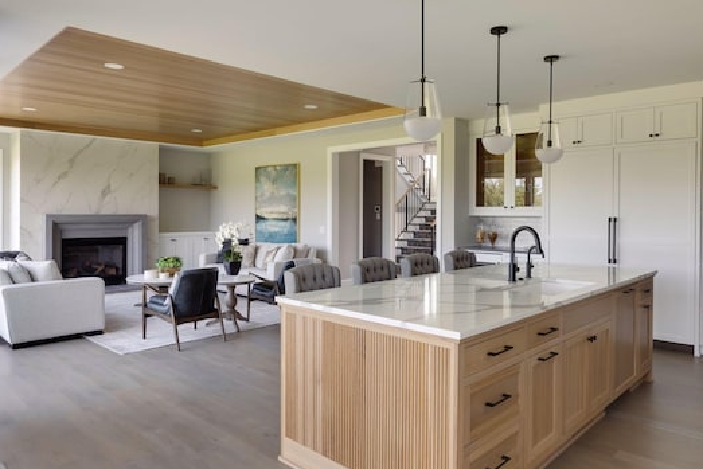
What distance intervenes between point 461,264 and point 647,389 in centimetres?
173

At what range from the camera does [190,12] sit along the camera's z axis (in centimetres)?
319

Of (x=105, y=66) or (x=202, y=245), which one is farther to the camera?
(x=202, y=245)

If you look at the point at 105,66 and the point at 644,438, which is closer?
the point at 644,438

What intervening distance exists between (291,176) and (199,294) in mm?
4235

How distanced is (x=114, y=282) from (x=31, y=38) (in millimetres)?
6198

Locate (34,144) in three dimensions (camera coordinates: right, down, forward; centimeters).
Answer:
(-497, -141, 800)

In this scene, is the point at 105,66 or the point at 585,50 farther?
the point at 105,66

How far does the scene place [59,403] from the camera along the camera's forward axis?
364cm

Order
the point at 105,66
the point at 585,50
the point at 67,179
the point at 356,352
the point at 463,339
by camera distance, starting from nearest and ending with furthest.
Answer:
the point at 463,339
the point at 356,352
the point at 585,50
the point at 105,66
the point at 67,179

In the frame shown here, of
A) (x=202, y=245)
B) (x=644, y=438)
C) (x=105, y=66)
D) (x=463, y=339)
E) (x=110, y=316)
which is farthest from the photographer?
(x=202, y=245)

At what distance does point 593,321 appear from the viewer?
3.14m

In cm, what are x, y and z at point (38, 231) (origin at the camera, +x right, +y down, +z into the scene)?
(-495, -5, 810)

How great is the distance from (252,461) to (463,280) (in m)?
1.76

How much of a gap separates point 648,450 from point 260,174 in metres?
7.74

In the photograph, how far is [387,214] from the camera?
9.83m

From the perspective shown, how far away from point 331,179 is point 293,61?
4133 millimetres

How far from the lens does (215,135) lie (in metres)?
9.10

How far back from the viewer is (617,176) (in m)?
5.30

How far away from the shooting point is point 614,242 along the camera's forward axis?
5.31 meters

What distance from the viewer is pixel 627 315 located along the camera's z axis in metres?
3.67

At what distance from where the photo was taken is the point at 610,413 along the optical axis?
3.55 metres

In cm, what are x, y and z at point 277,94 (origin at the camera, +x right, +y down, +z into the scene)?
(-85, -161, 584)
